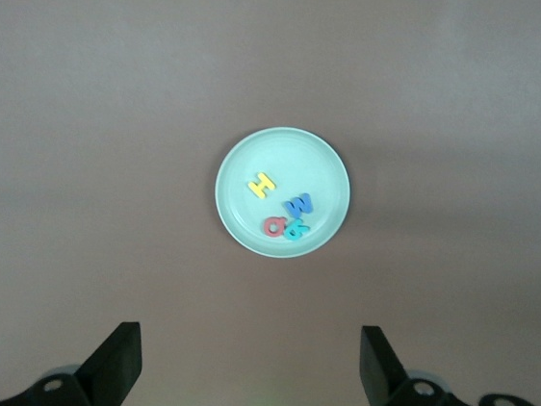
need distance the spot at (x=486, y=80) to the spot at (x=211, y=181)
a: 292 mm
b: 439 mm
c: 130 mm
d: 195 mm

b

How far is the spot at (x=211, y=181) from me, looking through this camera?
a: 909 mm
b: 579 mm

b

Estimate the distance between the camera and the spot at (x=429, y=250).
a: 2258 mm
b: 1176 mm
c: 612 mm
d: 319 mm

c

